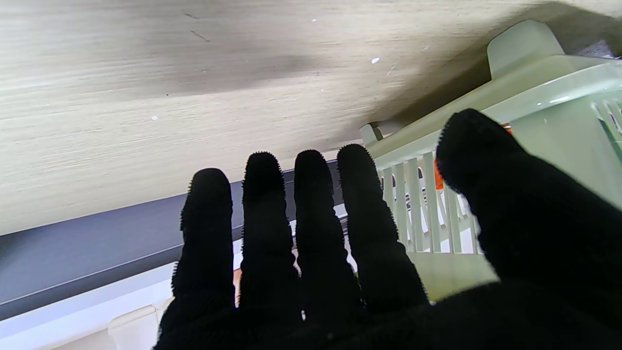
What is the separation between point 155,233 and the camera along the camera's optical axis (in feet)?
1.539

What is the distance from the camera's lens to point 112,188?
0.298 meters

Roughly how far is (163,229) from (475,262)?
0.479 meters

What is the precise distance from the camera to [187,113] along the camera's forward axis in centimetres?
18.2

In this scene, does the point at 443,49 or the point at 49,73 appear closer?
the point at 49,73

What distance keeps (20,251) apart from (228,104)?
1.563ft

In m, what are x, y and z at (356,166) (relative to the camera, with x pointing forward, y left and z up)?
(0.111, -0.018, 0.003)

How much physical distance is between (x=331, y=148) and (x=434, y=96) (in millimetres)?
164

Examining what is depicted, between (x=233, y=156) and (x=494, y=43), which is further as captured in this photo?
(x=233, y=156)

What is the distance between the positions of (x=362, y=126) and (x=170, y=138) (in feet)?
0.739

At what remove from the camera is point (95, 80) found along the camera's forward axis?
12.5 cm

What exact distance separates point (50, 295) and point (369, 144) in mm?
547

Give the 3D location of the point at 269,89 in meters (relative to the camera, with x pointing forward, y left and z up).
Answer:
(0.183, 0.030, 0.057)

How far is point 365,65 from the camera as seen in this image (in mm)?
190

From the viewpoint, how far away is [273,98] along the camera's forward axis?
19.6 cm

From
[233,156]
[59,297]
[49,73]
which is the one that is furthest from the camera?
[59,297]

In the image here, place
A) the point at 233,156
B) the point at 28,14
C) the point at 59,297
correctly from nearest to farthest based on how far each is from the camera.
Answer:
the point at 28,14 < the point at 233,156 < the point at 59,297

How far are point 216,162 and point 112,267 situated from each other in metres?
0.311

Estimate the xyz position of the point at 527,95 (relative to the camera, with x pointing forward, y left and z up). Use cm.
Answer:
(16.5, -13.4, 4.9)

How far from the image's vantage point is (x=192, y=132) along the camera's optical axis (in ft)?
0.704

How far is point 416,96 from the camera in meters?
0.288

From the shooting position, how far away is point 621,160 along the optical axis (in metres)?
0.158

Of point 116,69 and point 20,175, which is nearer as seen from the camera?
point 116,69
